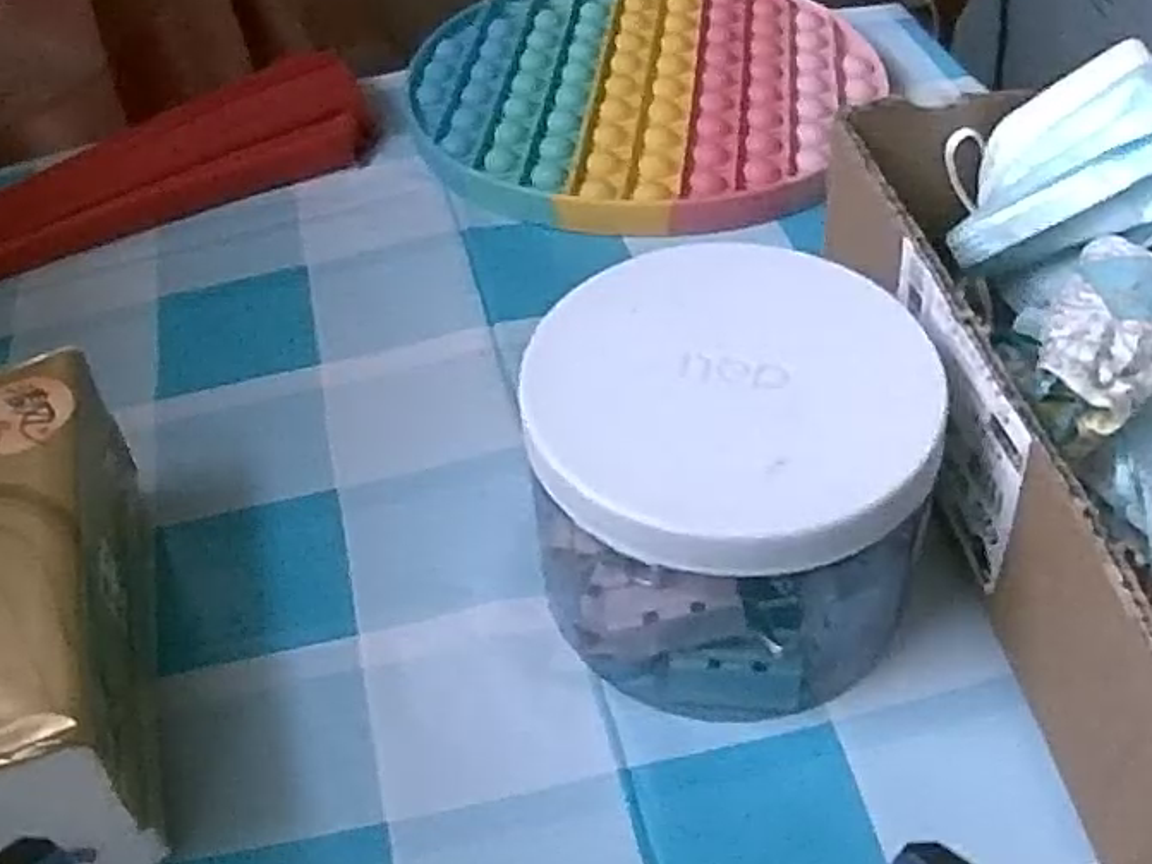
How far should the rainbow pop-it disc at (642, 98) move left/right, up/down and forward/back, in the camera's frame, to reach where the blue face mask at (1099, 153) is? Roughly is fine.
Right by 11 centimetres; down by 7 centimetres; back by 16 centimetres
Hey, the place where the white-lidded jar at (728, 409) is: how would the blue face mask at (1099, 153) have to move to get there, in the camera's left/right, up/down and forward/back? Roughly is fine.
Left by 12 centimetres; down by 8 centimetres; back by 4 centimetres
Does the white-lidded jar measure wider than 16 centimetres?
No
